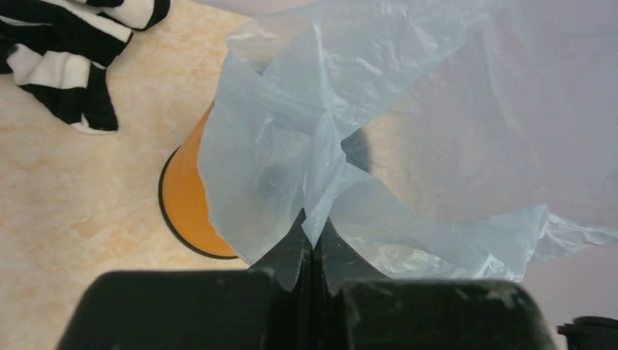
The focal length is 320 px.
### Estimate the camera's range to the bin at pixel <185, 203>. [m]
0.448 metres

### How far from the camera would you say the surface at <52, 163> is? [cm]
44.4 centimetres

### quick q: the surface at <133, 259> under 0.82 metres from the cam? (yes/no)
yes

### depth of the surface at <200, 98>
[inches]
24.0 inches

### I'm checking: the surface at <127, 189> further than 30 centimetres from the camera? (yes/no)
yes

